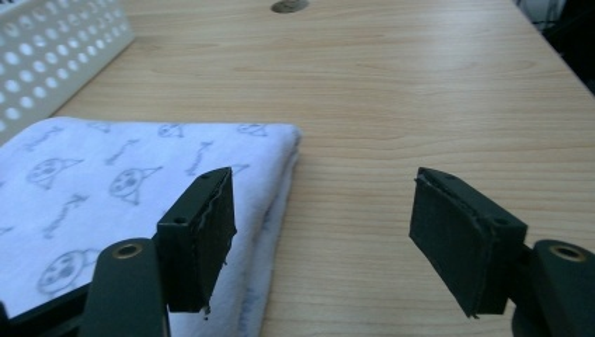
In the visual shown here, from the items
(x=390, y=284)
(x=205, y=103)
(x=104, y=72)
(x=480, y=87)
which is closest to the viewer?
(x=390, y=284)

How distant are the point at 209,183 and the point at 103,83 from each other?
28.8 cm

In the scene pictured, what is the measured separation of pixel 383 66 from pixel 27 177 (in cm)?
26.5

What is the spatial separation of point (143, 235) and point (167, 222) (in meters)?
0.09

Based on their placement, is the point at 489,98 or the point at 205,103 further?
the point at 205,103

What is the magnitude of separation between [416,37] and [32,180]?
0.32 m

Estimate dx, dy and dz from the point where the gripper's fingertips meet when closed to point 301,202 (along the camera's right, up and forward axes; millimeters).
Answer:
(-6, -13, 62)

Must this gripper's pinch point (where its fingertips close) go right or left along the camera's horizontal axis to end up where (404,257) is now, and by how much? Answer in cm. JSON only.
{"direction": "right", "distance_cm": 4.3}

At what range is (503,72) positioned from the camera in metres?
0.24

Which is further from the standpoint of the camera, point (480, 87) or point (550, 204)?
point (480, 87)

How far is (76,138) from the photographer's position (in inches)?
7.90

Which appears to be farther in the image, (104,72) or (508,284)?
(104,72)

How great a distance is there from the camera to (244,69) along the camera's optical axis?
0.29 meters

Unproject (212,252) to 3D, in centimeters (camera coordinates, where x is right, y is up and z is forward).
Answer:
(-2.2, -2.1, 7.8)

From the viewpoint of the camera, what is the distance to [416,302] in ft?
0.43

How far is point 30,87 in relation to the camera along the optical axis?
250mm

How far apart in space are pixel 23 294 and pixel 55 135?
0.375 feet

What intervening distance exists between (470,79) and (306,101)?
12.8cm

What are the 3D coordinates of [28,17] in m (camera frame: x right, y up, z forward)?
(-0.215, 0.121, 0.244)

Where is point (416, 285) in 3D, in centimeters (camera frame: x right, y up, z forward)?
(5.3, -5.3, 13.6)

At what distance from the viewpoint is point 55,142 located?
19.8 centimetres

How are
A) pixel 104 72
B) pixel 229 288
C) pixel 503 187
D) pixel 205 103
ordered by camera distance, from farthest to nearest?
1. pixel 104 72
2. pixel 205 103
3. pixel 503 187
4. pixel 229 288

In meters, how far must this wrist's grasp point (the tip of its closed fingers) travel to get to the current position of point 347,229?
0.06

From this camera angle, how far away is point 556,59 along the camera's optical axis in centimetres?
24.0

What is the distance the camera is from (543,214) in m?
0.15

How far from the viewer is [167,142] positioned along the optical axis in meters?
0.19

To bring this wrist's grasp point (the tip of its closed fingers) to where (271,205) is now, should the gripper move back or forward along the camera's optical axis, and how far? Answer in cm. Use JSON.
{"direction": "forward", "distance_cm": 3.9}
